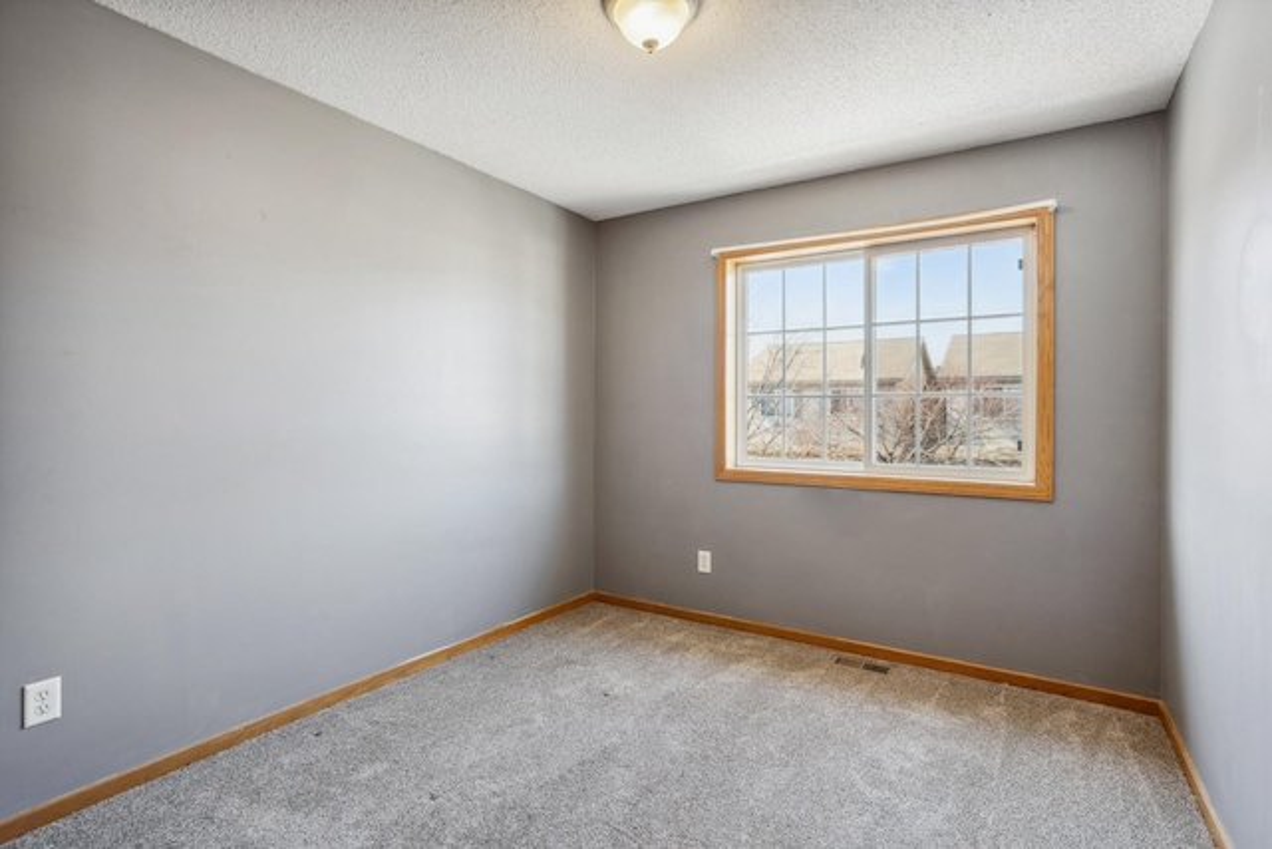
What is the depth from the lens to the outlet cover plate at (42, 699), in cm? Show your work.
Edge pixels: (61, 677), (22, 727)
Actual size across the view ≈ 18.0 cm
Apparent size = √((61 - 22)² + (727 - 677)²) = 63 px
Focal length ≈ 650 px
Depth = focal length · actual size / apparent size = 650 · 18.0 / 63 = 185.7 cm
